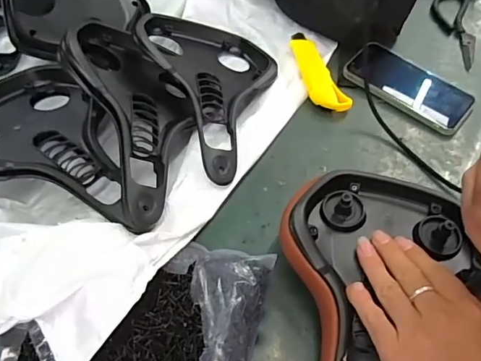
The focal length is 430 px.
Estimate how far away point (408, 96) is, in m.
0.563
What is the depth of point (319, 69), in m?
0.564
